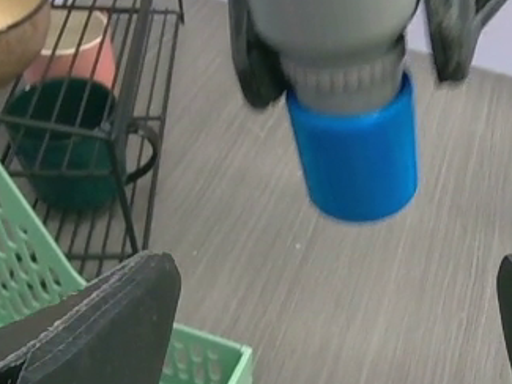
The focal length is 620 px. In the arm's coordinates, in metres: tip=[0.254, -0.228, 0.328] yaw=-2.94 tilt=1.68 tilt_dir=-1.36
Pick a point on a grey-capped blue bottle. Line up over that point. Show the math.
Grey-capped blue bottle: pixel (352, 153)
Spot straight below the gripper: (335, 269)
Error right in the picture ≈ 0.001 m
Error up in the picture ≈ 0.003 m
Picture right, in the arm's axes = (cos(yaw), sin(yaw)) = (cos(-2.94), sin(-2.94)) = (-0.980, -0.200)
Picture up, in the arm's axes = (-sin(yaw), cos(yaw)) = (0.200, -0.980)
Move = error right · picture right + error up · picture up = 0.001 · (-0.980, -0.200) + 0.003 · (0.200, -0.980) = (0.000, -0.003) m
New position = tip + move = (0.254, -0.228) + (0.000, -0.003) = (0.254, -0.231) m
Length of the move = √(0.000² + (-0.003)²) = 0.003 m
Lined up before moving (within 0.02 m)? 0.003 < 0.02, so yes
